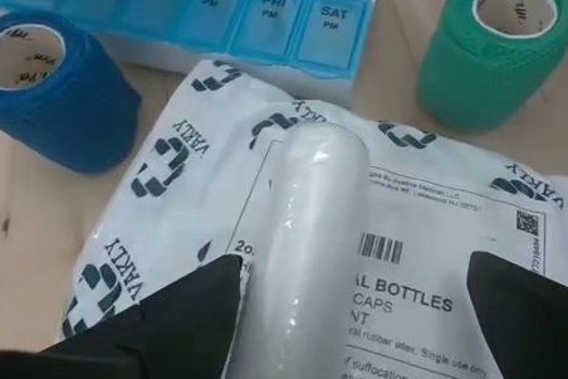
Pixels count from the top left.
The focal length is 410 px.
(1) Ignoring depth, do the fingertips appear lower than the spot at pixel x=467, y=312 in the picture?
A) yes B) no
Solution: B
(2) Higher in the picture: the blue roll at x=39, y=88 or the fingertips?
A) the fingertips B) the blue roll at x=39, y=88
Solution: B
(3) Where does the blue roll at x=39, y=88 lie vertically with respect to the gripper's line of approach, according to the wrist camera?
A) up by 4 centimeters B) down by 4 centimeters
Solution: A
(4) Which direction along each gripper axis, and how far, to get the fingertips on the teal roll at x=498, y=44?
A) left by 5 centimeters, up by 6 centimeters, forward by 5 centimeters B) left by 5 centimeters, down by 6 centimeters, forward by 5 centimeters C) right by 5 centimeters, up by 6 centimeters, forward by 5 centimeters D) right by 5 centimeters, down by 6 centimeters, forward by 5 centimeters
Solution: C
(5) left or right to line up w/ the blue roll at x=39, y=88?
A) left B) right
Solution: A
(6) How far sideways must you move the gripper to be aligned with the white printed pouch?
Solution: right by 2 centimeters
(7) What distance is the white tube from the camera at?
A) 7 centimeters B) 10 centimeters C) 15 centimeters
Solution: B
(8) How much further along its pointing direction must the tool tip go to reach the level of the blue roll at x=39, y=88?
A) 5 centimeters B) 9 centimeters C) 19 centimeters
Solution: A
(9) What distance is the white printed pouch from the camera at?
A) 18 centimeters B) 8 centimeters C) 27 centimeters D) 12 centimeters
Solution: D
